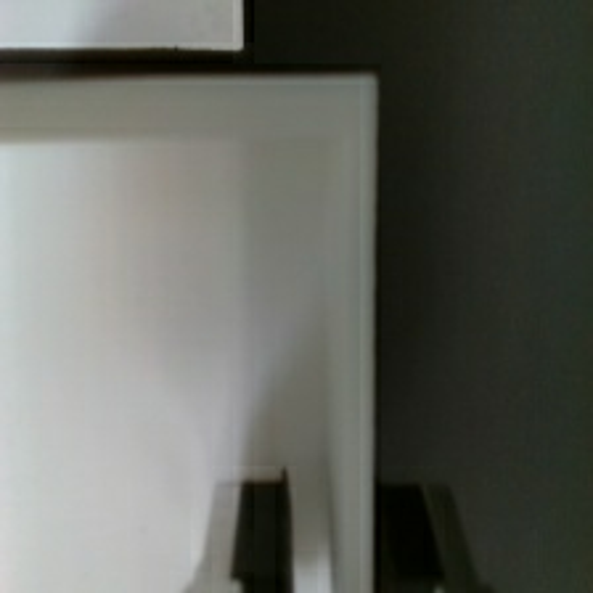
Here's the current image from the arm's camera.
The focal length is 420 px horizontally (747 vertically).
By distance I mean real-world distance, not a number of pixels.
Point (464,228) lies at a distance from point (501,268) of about 2.0 cm.
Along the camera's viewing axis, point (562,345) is 18.7 cm out.
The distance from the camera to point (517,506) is 19.4 cm.
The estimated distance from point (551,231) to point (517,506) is 7.2 cm.
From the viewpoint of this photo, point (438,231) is 17.9 cm away.
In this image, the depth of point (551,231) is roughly 18.1 cm.
